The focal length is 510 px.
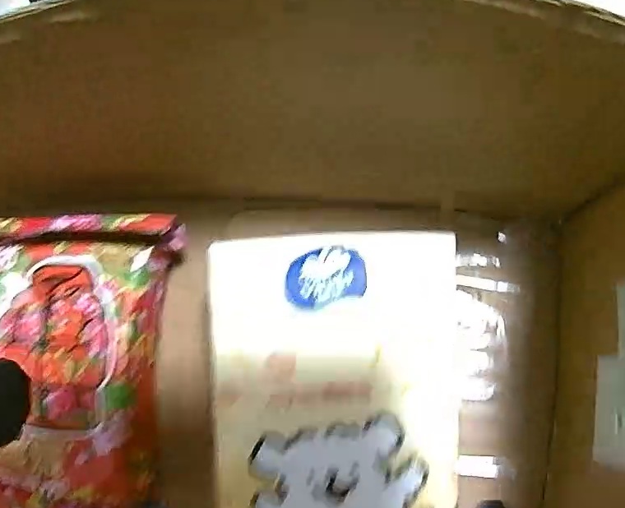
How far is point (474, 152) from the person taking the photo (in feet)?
0.402

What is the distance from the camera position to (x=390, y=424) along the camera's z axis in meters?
0.116

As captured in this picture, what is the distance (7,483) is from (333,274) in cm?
12.7

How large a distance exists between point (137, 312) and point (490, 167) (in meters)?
0.107

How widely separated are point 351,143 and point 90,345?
0.305ft

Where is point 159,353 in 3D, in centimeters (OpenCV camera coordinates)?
(-4.9, 3.1, 15.6)

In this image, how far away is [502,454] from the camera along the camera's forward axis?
146mm

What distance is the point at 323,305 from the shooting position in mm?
123

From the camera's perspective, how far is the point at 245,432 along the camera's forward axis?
0.388 ft

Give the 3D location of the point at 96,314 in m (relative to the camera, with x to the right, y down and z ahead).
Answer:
(-0.064, 0.016, 0.141)

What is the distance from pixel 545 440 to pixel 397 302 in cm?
7.7

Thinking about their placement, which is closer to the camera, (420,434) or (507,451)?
(420,434)

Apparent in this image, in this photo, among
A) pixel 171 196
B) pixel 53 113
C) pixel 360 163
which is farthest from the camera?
pixel 171 196

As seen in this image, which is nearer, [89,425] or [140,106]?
[140,106]

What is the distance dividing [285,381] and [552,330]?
0.092 m

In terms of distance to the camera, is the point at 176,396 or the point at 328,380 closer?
the point at 328,380

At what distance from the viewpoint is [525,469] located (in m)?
0.144

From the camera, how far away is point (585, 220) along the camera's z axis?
0.143 metres

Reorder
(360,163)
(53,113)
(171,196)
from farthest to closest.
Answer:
(171,196)
(360,163)
(53,113)

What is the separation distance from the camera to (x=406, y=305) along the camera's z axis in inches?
4.79

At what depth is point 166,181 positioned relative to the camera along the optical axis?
0.489 ft

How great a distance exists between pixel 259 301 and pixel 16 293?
83mm

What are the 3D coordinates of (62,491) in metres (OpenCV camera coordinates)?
(-0.080, 0.070, 0.133)
